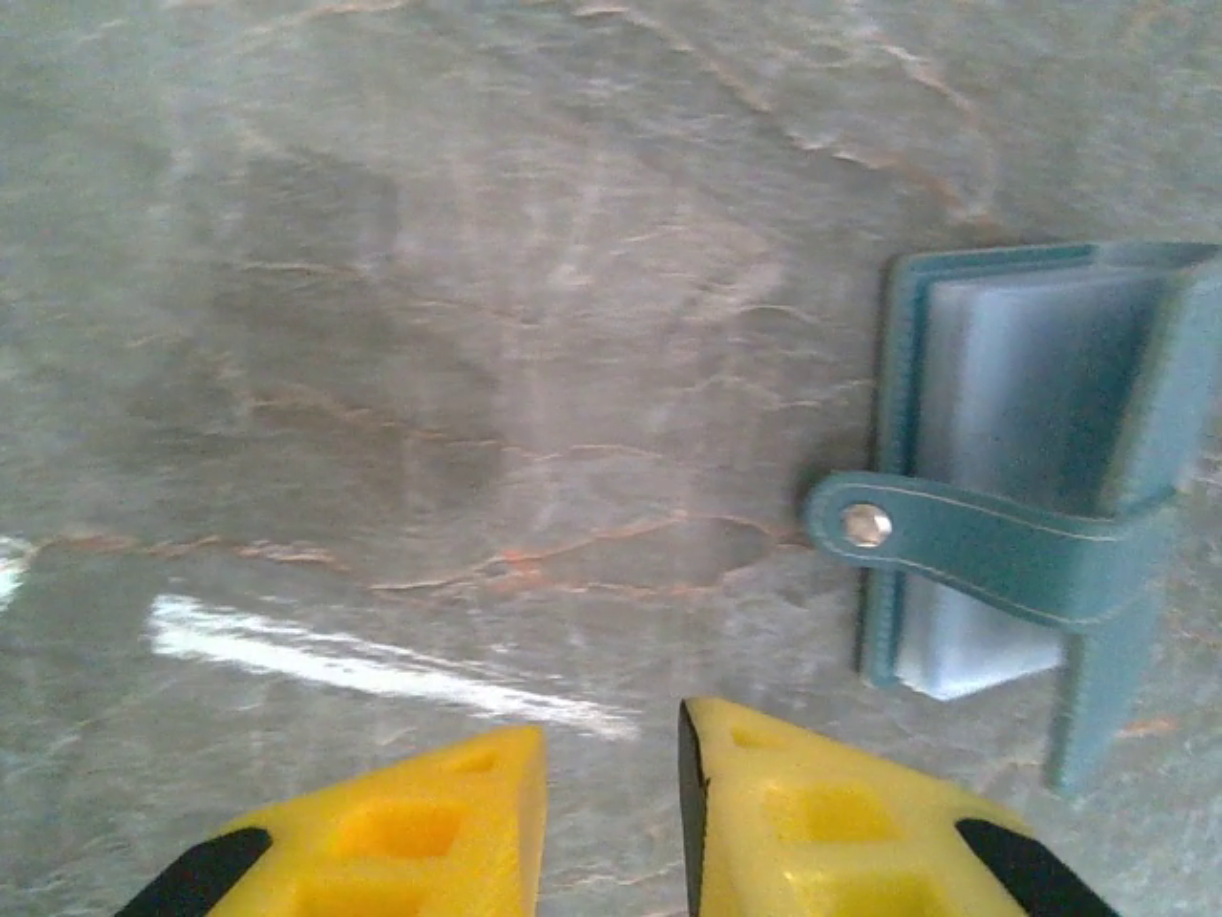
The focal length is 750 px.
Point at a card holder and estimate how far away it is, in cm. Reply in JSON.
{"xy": [1032, 459], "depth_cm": 16.1}
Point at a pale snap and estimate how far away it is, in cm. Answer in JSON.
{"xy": [865, 522], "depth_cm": 15.4}
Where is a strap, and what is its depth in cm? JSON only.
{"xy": [993, 554], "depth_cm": 14.2}
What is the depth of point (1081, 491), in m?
0.165
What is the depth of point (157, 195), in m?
0.110
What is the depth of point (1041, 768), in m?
0.229
